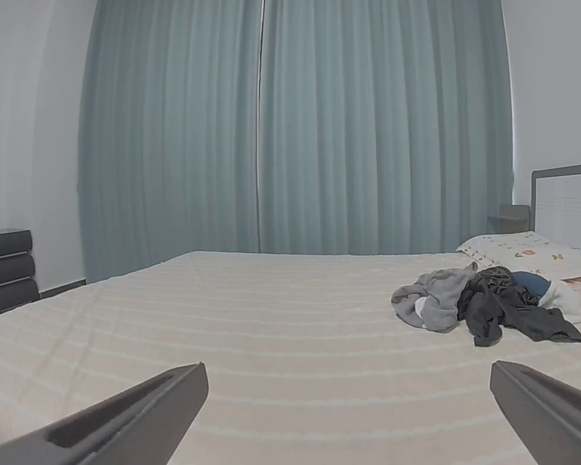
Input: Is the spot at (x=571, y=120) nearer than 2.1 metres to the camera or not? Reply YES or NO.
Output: YES
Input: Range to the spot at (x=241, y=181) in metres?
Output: 2.06 metres
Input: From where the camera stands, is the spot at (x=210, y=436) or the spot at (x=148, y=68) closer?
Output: The spot at (x=210, y=436)
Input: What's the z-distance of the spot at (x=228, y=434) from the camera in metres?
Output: 0.39 metres
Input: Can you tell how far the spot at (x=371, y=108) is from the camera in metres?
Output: 1.81 metres
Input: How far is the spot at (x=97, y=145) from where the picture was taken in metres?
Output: 2.31 metres
